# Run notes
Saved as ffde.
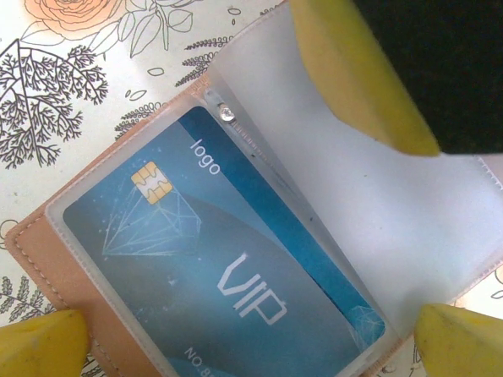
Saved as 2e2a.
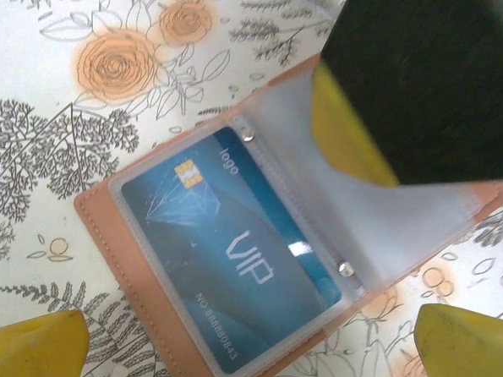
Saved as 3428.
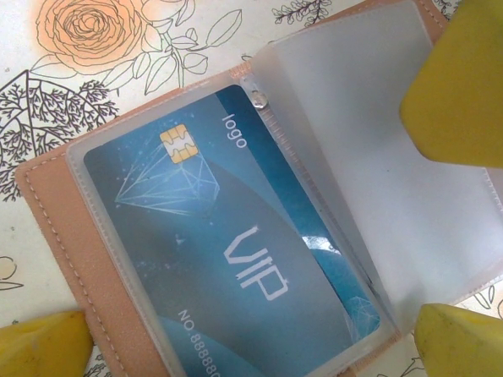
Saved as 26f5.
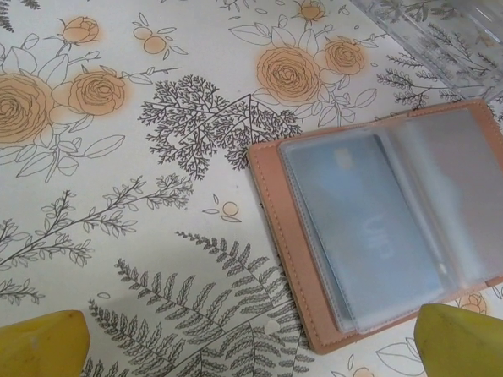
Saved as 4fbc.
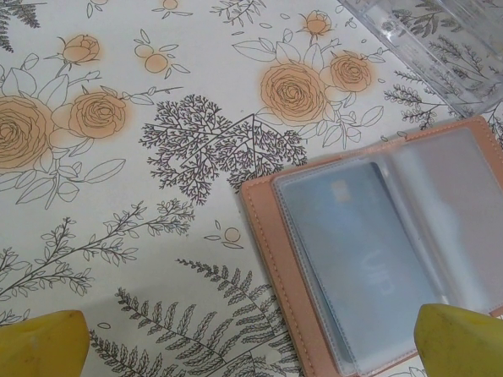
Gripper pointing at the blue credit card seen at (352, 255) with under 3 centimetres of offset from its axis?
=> No
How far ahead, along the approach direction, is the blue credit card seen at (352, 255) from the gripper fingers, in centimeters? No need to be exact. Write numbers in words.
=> Six centimetres
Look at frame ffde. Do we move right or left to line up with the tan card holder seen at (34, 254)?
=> Left
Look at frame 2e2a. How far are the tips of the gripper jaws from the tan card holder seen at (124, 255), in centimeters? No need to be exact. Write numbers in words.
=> Seven centimetres
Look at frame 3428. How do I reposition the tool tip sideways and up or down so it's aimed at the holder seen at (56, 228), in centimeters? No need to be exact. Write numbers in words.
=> Six centimetres left and two centimetres up
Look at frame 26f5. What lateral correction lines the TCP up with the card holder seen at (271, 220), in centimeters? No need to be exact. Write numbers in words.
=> One centimetre right
